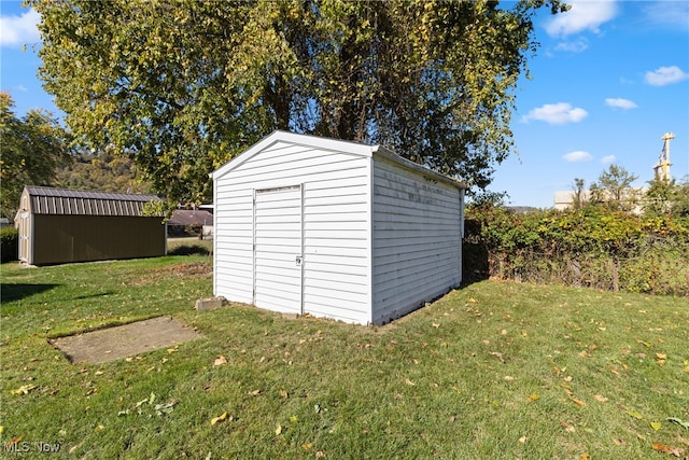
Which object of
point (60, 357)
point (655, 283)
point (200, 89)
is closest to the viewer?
point (60, 357)

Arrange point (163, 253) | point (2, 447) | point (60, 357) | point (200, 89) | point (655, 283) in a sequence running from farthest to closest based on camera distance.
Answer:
point (163, 253) > point (200, 89) > point (655, 283) > point (60, 357) > point (2, 447)

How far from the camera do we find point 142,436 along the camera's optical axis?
8.48 ft

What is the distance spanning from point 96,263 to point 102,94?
8.03 meters

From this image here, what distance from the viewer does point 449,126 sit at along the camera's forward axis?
11.0 metres

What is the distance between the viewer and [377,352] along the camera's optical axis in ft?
13.9

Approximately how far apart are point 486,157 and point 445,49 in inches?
153

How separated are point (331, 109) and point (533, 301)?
25.6 ft

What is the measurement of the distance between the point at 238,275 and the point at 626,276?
29.4ft

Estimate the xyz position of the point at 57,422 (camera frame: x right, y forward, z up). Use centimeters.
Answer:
(-233, 276, -157)

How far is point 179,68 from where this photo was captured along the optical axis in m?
9.38

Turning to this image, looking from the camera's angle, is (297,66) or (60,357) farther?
(297,66)

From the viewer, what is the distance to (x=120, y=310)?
6.44 meters

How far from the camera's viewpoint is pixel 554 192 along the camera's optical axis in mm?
23484

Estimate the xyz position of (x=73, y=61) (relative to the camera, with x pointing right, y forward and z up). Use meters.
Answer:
(-7.28, 9.14, 4.52)

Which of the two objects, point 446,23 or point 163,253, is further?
point 163,253

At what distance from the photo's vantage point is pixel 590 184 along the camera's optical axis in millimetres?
18266

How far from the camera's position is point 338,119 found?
1096 centimetres

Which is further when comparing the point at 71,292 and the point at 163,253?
the point at 163,253

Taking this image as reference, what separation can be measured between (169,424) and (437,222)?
6.33 meters

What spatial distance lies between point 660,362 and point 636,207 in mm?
13506

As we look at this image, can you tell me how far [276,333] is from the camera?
4922 millimetres

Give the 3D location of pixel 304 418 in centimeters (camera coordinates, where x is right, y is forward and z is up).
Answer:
(-34, 284, -158)
